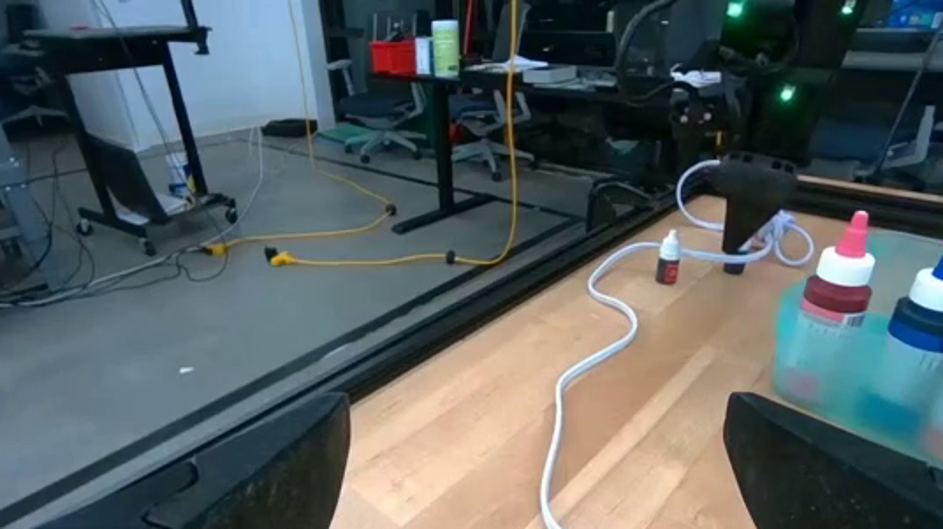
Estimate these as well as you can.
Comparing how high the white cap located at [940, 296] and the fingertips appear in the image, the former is higher.
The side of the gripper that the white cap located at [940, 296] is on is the right.
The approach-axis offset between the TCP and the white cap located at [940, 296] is 19.0 cm.
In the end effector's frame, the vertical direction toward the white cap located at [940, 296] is down.
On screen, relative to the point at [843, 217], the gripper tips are lower.
